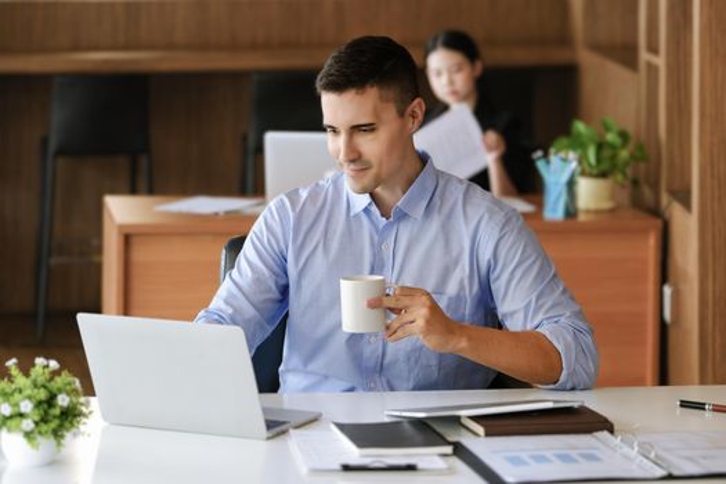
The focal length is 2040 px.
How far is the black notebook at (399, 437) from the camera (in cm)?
290.4
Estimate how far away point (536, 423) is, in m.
2.986
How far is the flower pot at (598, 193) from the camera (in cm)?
635.7
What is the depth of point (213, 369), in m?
2.992
